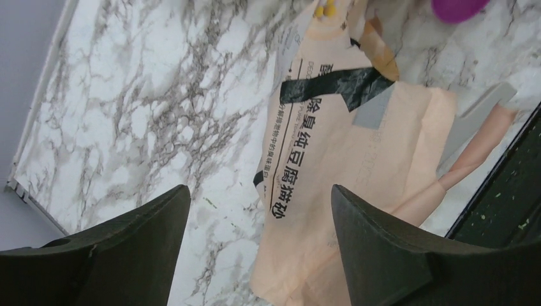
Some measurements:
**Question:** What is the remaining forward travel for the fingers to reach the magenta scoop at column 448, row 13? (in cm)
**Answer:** approx. 18.9 cm

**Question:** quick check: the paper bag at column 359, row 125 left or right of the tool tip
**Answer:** right

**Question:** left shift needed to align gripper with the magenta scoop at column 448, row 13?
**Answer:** nope

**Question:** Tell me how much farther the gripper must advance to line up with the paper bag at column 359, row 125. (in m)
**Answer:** approx. 0.049 m

